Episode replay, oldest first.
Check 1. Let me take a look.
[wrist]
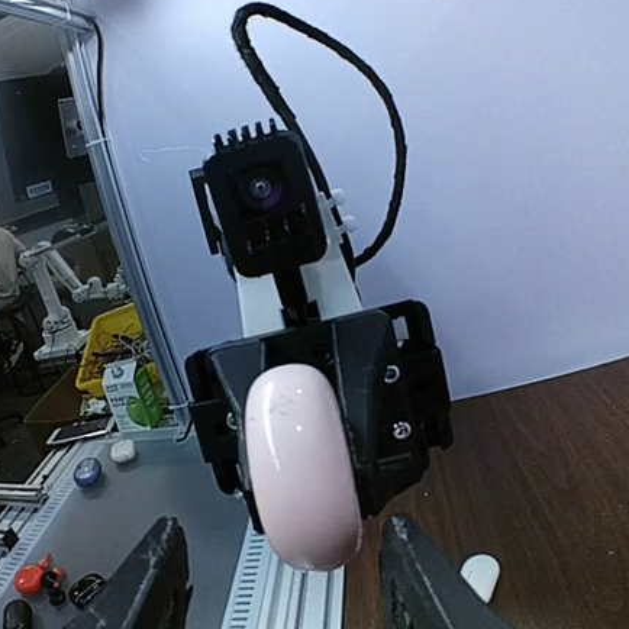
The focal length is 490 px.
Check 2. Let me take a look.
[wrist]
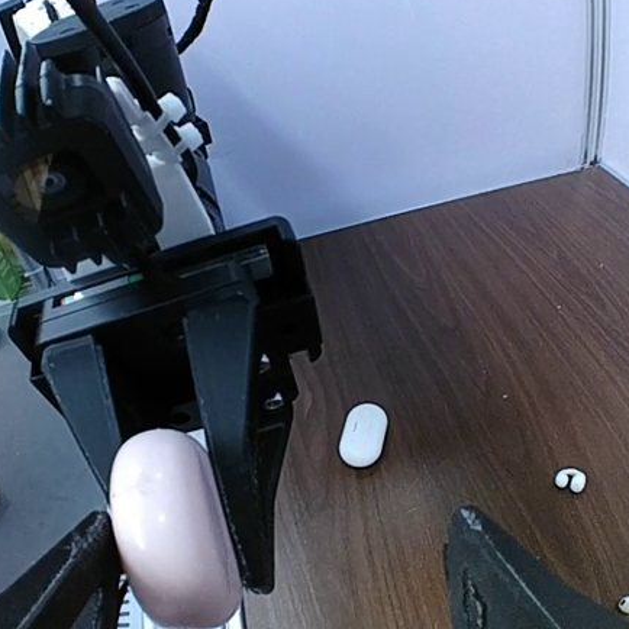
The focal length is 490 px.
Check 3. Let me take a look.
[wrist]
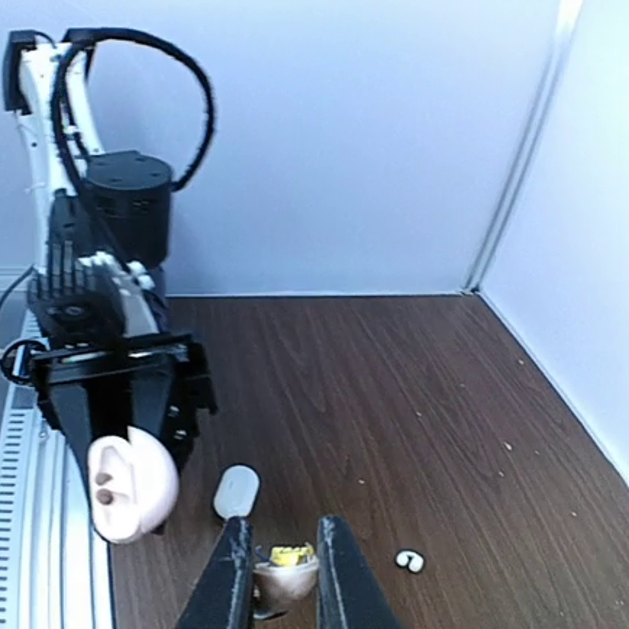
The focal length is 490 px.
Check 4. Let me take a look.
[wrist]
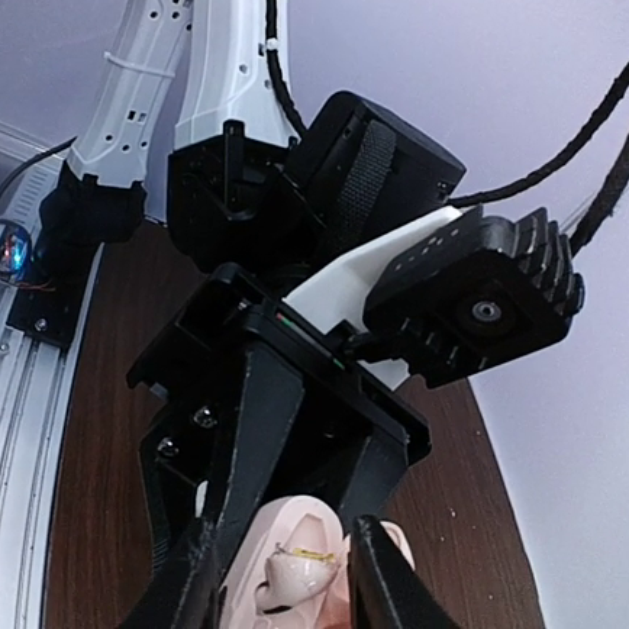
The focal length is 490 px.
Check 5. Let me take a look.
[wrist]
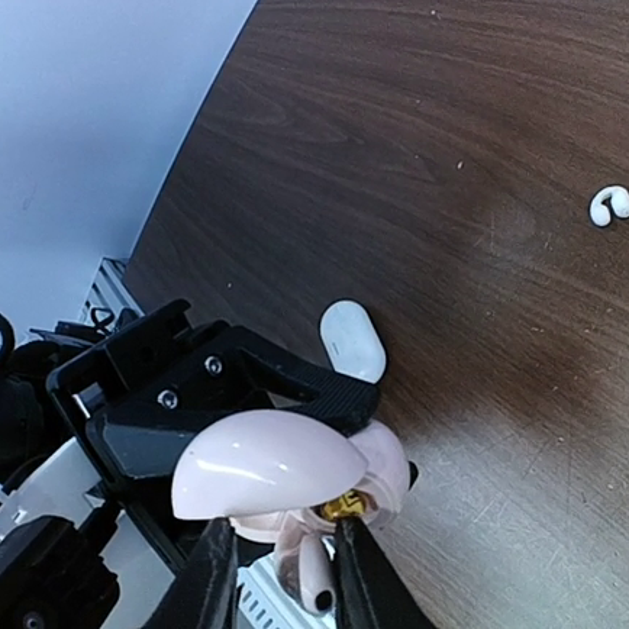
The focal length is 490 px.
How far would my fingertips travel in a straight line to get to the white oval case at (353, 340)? Estimated at 25.5 cm.
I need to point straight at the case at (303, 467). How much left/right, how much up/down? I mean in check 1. Jog 0.4 cm right and 1.6 cm up.
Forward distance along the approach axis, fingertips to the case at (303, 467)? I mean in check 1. Approx. 0.7 cm.
